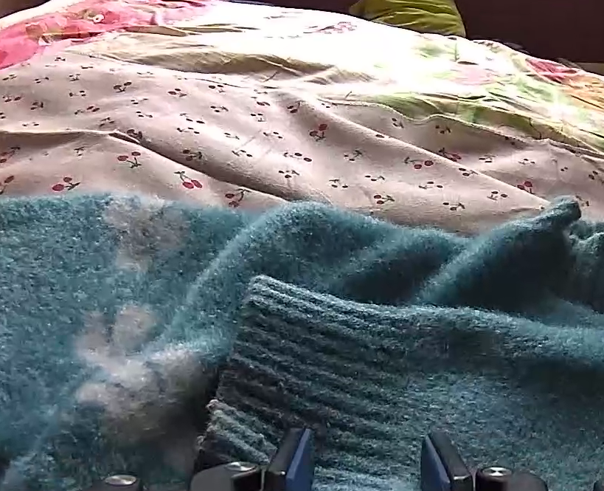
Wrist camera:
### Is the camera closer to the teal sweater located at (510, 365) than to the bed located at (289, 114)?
Yes

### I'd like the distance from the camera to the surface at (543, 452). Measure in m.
0.151

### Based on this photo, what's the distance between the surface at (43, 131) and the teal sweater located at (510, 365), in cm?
30.0

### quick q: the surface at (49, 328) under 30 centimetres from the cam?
Yes

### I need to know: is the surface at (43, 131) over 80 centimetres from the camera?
No

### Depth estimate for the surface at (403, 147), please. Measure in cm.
36.5

